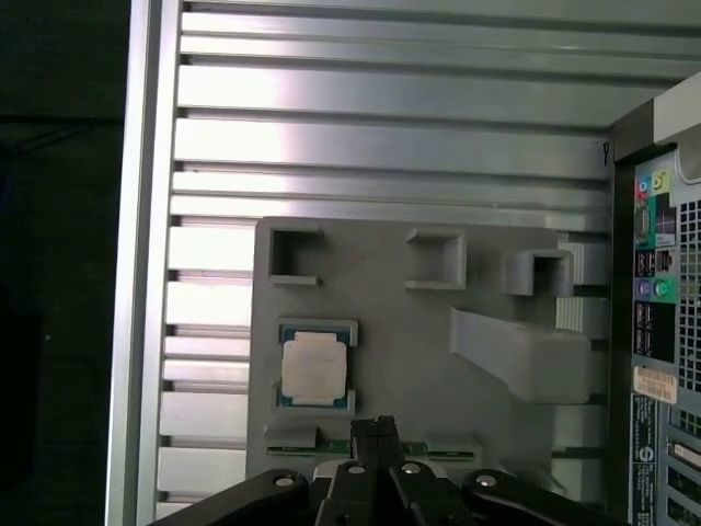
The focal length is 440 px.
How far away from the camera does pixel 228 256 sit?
0.316m

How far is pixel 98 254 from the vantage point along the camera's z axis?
1.150m

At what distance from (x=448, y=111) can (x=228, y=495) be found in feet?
0.975

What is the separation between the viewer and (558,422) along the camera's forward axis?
31.6cm

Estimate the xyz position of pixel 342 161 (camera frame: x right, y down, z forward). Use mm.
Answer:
(-4, -78, 319)

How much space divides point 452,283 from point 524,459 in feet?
0.480

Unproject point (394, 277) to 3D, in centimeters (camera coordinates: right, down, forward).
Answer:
(3.3, 0.7, 31.0)

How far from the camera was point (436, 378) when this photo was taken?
30.9cm

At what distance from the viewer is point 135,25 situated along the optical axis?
1.045 ft

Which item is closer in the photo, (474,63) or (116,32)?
(474,63)

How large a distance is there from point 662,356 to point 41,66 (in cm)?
148.3

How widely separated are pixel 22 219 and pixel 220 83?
44.65 inches

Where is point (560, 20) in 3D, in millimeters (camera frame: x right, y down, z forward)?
(160, -186, 324)

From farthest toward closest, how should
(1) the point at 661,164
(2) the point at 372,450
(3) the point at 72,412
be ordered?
(3) the point at 72,412 → (1) the point at 661,164 → (2) the point at 372,450

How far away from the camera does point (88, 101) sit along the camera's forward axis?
115.9 cm

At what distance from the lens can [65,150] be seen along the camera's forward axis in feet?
3.788

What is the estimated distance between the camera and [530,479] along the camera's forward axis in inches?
11.90

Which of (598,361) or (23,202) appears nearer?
(598,361)

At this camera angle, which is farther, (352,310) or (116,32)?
(116,32)

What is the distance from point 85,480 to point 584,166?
134.6 cm

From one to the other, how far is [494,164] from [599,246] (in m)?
0.099

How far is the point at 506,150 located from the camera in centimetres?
32.1

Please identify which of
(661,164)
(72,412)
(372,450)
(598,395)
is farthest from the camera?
(72,412)
